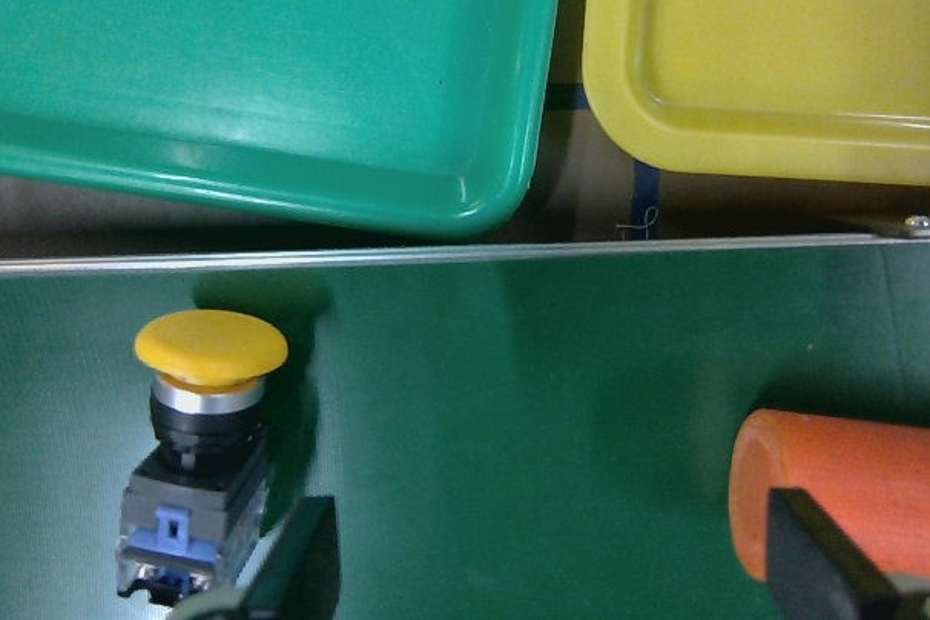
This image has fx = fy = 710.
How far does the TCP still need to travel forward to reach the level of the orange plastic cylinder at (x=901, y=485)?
The gripper's remaining advance to be level with the orange plastic cylinder at (x=901, y=485) is 3.1 cm.
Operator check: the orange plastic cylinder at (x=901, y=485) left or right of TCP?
Measured against the claw, the orange plastic cylinder at (x=901, y=485) lies right.
